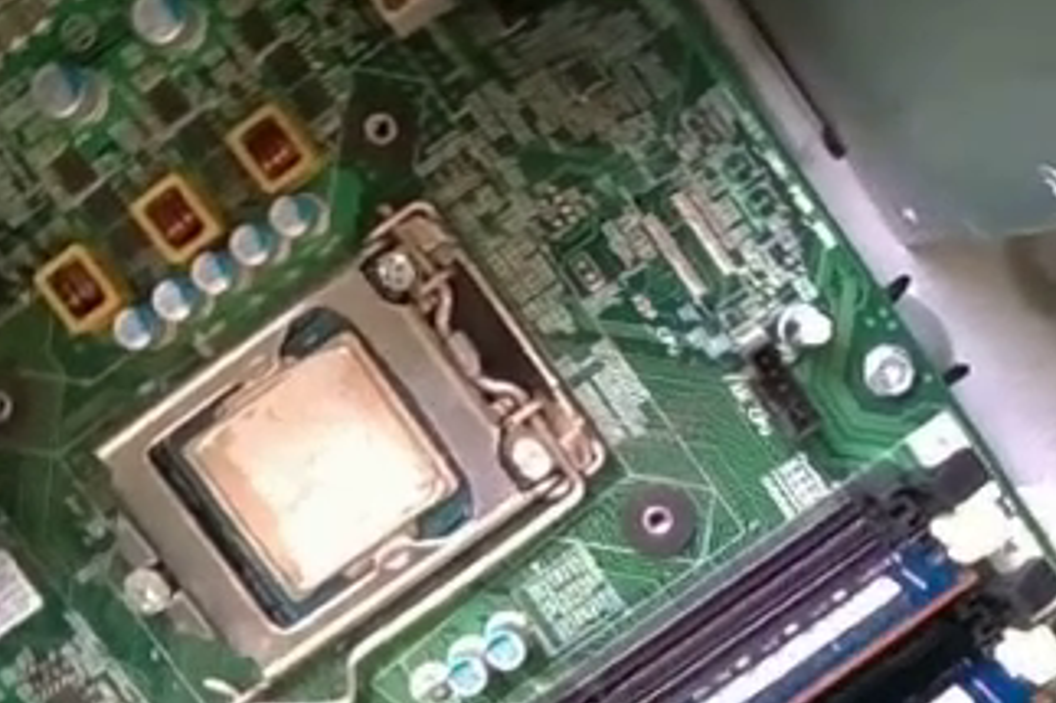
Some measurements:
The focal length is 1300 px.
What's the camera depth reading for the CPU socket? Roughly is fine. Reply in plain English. The estimated depth of the CPU socket from the camera is 0.20 m.
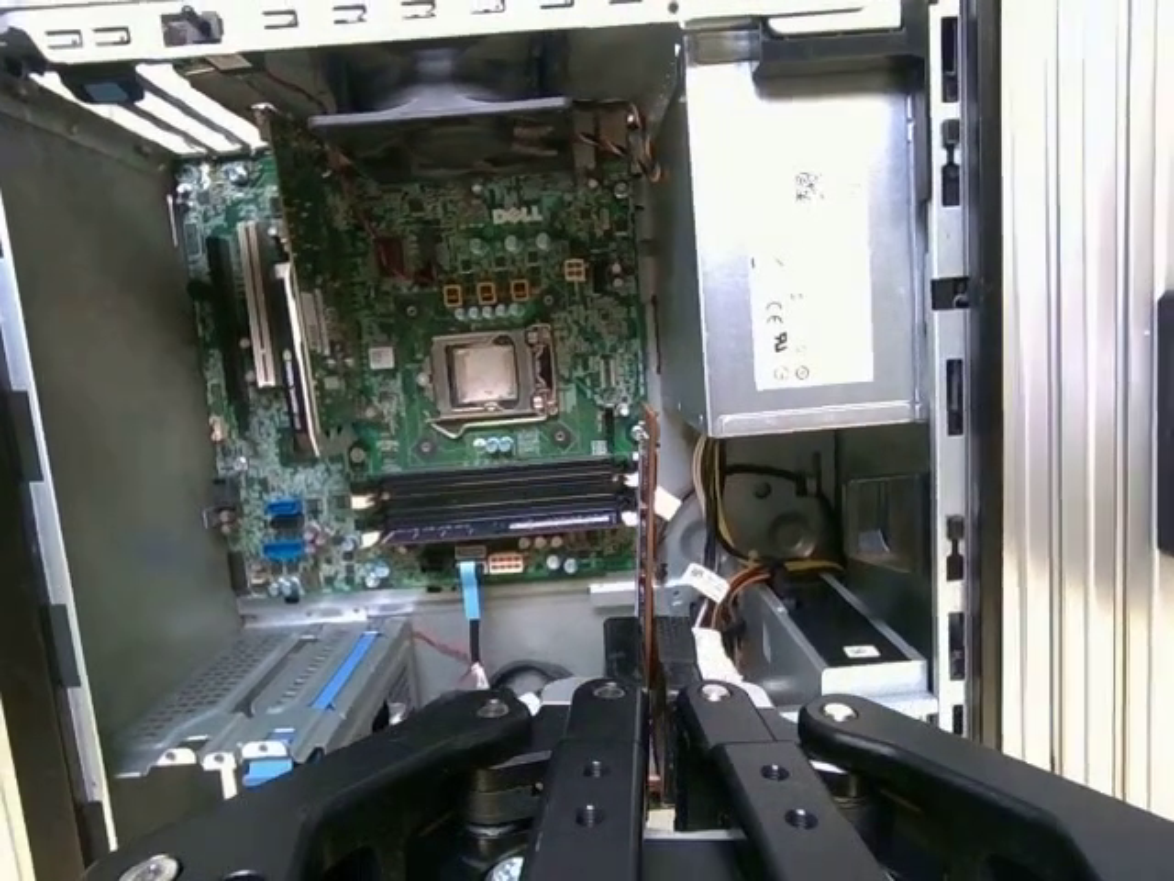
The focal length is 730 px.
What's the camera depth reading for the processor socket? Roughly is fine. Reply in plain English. The estimated depth of the processor socket from the camera is 0.40 m.
